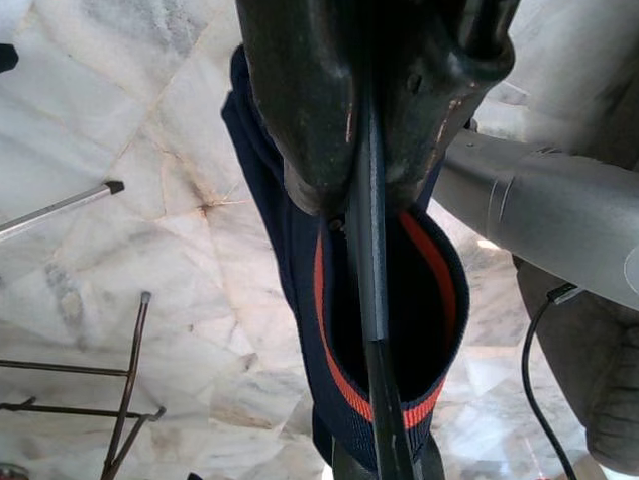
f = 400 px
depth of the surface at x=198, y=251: 103.3 cm
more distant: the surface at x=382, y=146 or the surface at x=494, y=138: the surface at x=494, y=138
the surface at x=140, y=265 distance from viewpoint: 104.9 cm
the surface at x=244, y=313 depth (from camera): 118.2 cm
